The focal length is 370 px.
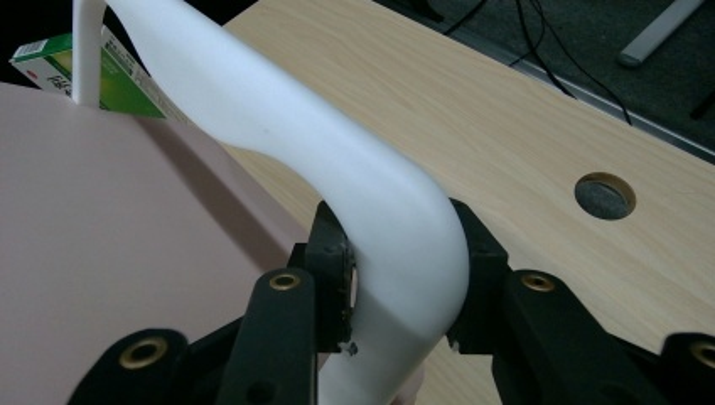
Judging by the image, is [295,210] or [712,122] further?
[712,122]

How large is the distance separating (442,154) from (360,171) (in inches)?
12.58

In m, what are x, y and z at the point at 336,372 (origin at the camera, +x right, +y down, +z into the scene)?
(-0.006, 0.046, 0.098)

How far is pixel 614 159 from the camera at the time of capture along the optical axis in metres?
0.35

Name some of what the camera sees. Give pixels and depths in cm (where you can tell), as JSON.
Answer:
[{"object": "handle", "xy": [338, 169], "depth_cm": 7.9}, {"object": "lid", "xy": [117, 245]}, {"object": "carton", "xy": [120, 90], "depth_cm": 38.4}]

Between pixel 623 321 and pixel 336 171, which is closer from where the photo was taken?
pixel 336 171

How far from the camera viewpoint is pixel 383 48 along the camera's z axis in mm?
473

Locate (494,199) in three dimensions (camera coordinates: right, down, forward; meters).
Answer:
(0.131, -0.002, 0.348)

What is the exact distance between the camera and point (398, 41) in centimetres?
47.4

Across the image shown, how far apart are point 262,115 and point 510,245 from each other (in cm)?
29.1

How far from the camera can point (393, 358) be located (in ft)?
0.29

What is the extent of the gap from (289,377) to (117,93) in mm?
438

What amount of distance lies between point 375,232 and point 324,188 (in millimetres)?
16

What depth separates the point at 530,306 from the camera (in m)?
0.06

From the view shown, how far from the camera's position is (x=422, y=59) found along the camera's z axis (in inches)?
17.72

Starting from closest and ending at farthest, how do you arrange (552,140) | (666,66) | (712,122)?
(552,140) → (712,122) → (666,66)

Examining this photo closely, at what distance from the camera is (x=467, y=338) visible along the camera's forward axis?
3.15 inches

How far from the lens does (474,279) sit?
0.08 meters
